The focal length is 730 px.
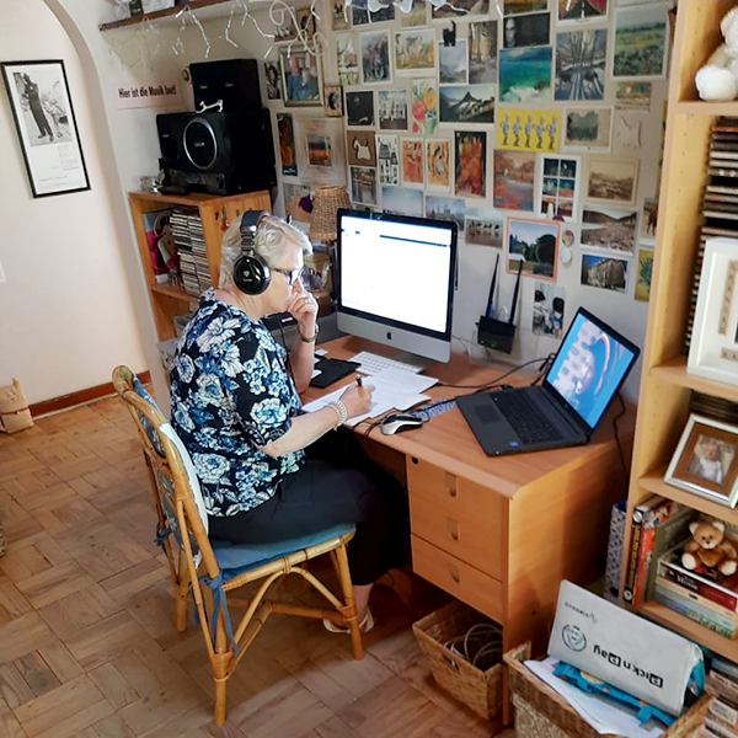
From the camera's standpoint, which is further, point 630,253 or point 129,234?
point 129,234

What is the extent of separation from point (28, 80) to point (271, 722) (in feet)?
10.3

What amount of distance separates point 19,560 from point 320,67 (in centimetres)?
207

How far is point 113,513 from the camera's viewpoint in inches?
115

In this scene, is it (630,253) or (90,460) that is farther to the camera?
(90,460)

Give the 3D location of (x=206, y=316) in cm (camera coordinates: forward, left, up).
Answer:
(174, 39, 12)

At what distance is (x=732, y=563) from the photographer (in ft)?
5.08

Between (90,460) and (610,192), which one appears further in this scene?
(90,460)

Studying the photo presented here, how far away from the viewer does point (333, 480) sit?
1.92 meters

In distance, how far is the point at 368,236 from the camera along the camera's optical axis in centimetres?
221

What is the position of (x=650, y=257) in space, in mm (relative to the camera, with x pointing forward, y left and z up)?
(1770, -681, 270)

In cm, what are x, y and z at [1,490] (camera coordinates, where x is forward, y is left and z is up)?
(321, 161, -53)

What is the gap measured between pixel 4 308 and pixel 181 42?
65.0 inches

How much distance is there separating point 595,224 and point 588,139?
0.69 ft

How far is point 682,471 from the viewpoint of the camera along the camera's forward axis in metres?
1.52

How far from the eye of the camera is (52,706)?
1994 mm

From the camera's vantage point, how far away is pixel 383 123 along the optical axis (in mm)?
2346

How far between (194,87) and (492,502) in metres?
2.05

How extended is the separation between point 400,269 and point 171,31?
5.25ft

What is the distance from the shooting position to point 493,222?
211 centimetres

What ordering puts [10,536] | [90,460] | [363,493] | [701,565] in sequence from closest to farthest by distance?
[701,565] < [363,493] < [10,536] < [90,460]

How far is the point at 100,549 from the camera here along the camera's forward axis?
270 centimetres

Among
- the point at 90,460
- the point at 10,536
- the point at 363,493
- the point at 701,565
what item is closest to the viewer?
the point at 701,565
